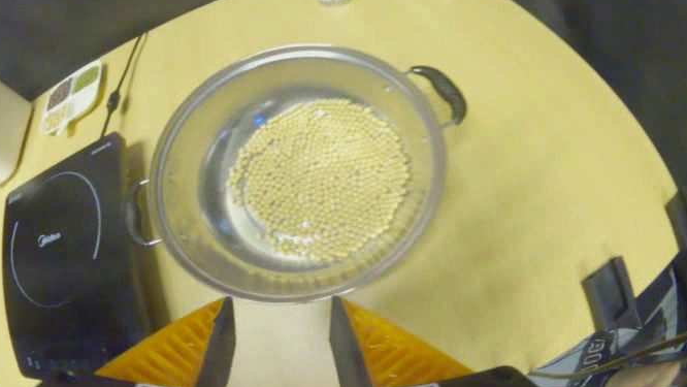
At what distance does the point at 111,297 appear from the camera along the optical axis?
25.8 centimetres

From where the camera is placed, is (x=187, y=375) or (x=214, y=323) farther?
(x=214, y=323)

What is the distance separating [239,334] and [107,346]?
14.1 cm

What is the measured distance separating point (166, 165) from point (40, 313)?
27.4 cm

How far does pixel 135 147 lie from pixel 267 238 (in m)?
0.257

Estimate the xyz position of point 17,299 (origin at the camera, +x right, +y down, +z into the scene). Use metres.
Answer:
(-0.409, 0.177, 0.247)

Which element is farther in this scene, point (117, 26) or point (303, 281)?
point (117, 26)

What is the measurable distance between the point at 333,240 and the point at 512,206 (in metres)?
0.183

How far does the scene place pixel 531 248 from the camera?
0.284 m

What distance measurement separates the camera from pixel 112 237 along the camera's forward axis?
0.935ft

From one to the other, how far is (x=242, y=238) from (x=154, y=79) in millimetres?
355

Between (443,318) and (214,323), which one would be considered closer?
(214,323)

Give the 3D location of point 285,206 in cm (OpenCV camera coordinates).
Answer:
(-5.8, 1.6, 32.9)

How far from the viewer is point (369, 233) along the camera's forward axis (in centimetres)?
30.5

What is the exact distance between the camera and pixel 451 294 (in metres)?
0.279

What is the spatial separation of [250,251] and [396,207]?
0.487 feet

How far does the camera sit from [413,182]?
301mm

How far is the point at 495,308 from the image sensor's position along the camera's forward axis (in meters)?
0.268

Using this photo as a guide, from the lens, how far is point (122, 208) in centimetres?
30.0

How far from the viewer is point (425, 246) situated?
0.300 meters

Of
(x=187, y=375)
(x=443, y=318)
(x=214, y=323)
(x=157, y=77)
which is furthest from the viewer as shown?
(x=157, y=77)

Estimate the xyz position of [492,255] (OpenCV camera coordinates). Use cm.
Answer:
(14.3, 6.7, 28.8)

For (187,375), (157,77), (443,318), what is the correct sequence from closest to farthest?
(187,375) < (443,318) < (157,77)
